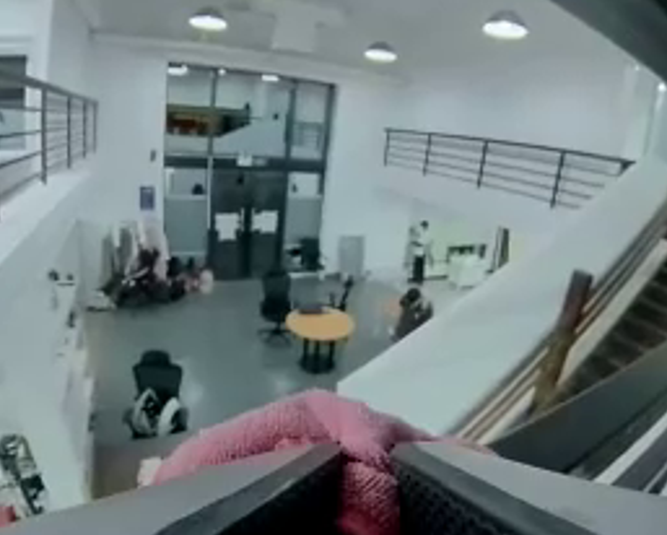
[INFO] viewer distance to point <299, 289>: 8.7 metres.
[INFO] point <530, 55> depth: 5.5 metres.
[INFO] depth to point <465, 409>: 2.8 metres.
[INFO] farther from viewpoint point <289, 151> vs point <27, 27>: Point <289, 151>.
